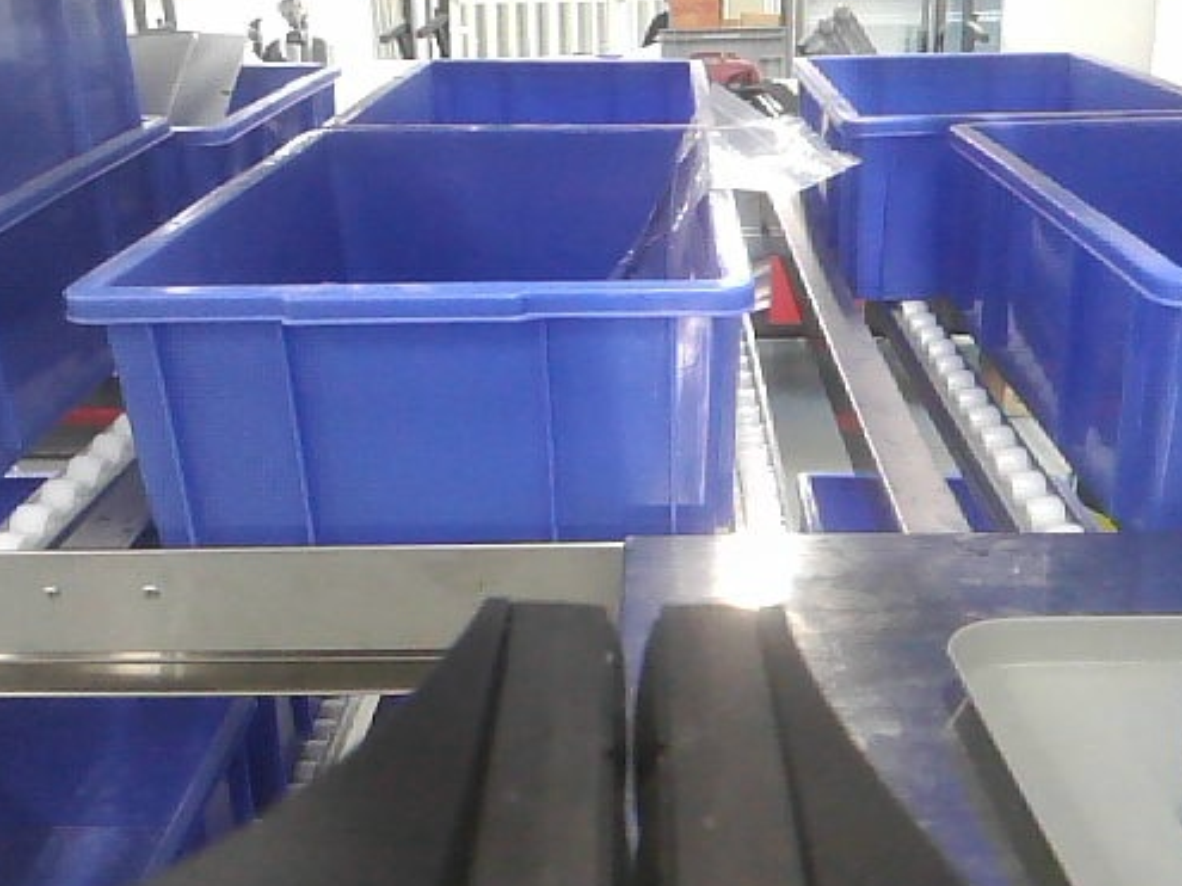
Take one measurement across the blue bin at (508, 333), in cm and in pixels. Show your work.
True size ≈ 32.0 cm
Edge pixels: (113, 339), (739, 330)
Size in the image = sqrt((739 - 113)^2 + (339 - 330)^2) = 626 px
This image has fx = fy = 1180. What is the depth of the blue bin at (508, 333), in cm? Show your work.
Distance = focal length * true size / size in the image = 1180 * 32.0 / 626 = 60.3 cm
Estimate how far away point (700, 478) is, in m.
0.636
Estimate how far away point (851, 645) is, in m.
0.493
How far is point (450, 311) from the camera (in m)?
0.587
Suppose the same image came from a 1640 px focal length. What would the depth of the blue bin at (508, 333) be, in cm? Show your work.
Distance = focal length * true size / size in the image = 1640 * 32.0 / 626 = 83.8 cm
